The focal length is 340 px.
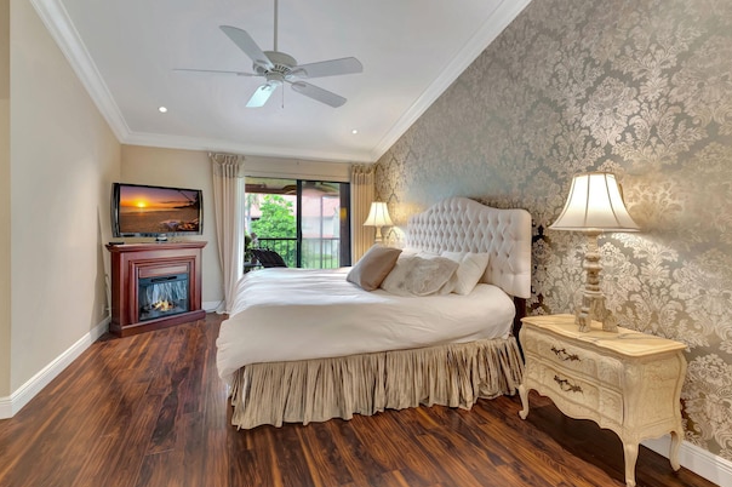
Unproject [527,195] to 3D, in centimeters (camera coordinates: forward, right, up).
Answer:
(276, 131, 39)

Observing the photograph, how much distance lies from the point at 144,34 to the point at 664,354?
4.16m

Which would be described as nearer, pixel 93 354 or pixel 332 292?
pixel 332 292

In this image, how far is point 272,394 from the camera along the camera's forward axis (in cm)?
206

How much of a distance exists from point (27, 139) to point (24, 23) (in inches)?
29.9

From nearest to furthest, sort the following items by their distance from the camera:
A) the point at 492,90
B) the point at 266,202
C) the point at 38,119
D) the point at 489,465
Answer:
the point at 489,465 < the point at 38,119 < the point at 492,90 < the point at 266,202

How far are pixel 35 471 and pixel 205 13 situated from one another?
3.08 meters

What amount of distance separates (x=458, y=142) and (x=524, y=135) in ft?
2.90

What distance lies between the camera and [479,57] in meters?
3.20

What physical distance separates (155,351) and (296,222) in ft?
9.10

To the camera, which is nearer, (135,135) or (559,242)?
(559,242)

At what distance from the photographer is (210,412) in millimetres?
2200

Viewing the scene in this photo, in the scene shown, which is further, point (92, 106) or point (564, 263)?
point (92, 106)

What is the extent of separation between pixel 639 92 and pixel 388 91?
2.47 m

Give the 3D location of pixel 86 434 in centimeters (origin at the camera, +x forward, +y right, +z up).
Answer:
(194, -161, -110)

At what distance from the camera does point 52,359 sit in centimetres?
264

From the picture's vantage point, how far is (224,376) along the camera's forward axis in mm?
2035

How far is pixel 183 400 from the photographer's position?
234cm

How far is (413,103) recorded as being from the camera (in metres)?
4.14

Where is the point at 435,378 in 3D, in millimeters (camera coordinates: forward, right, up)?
(2368, 483, -936)

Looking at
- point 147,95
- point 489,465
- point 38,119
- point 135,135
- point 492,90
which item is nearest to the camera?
point 489,465

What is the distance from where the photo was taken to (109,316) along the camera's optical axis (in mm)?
3981

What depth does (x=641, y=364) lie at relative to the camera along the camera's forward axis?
1.60 metres
